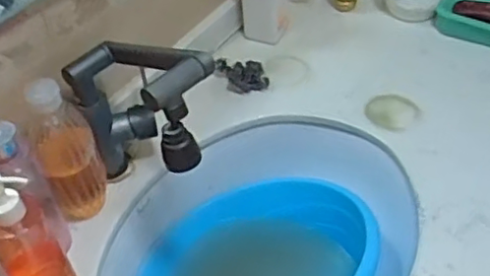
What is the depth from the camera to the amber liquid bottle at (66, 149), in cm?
73.5
